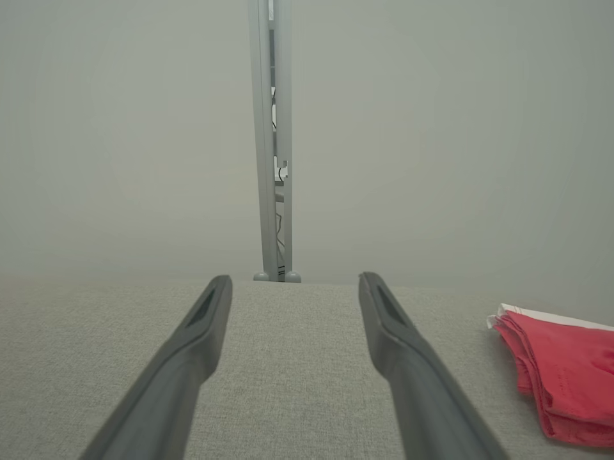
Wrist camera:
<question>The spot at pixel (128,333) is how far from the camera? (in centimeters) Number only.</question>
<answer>32.1</answer>
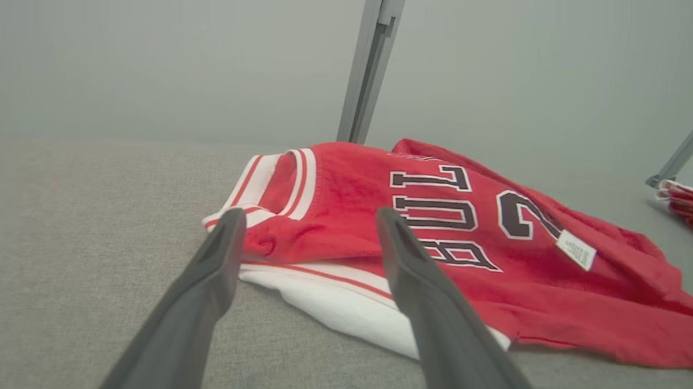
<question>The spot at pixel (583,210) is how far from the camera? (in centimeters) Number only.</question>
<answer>39.0</answer>
